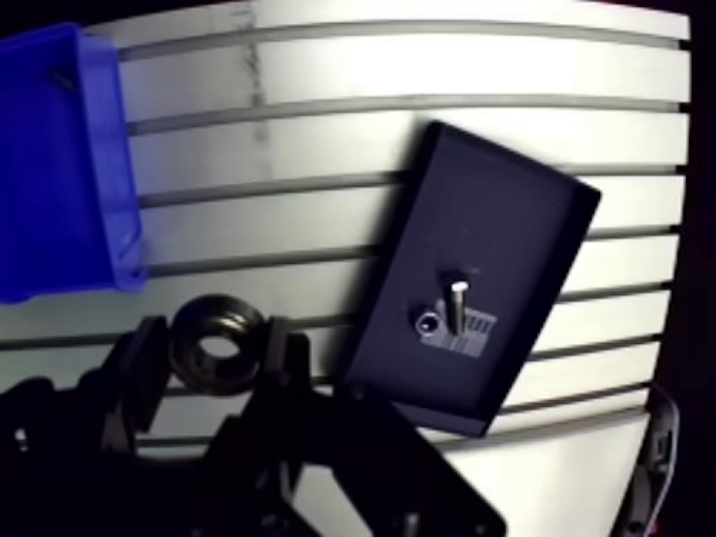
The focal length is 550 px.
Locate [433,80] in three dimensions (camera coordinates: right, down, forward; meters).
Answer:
(0.050, -0.122, 0.339)

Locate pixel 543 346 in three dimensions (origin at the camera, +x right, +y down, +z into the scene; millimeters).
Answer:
(151, 62, 422)

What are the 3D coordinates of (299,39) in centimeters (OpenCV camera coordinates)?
(-3.5, -14.4, 32.1)

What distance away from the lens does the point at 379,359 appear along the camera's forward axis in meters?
0.40

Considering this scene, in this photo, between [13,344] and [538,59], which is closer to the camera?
[538,59]

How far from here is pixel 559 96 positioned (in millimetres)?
359

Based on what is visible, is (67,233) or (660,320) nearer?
(67,233)

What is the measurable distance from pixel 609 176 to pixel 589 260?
67mm

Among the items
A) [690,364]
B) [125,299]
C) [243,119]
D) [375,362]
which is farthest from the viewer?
[690,364]

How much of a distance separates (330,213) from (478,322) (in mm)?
136

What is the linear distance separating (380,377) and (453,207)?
13.8 cm

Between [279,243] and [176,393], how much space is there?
0.478ft

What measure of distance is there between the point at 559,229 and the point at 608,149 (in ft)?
0.24

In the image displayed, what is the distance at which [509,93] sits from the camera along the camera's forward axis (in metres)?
0.35

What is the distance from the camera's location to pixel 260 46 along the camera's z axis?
0.32 meters

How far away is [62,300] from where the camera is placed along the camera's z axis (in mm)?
360

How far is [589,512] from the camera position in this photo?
0.49 metres

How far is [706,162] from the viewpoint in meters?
1.41

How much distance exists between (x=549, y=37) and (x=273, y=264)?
9.82 inches

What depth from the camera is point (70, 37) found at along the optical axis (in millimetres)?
236

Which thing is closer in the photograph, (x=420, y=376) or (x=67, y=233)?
(x=67, y=233)

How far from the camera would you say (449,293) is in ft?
1.25

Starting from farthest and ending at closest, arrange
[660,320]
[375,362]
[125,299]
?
[660,320], [375,362], [125,299]
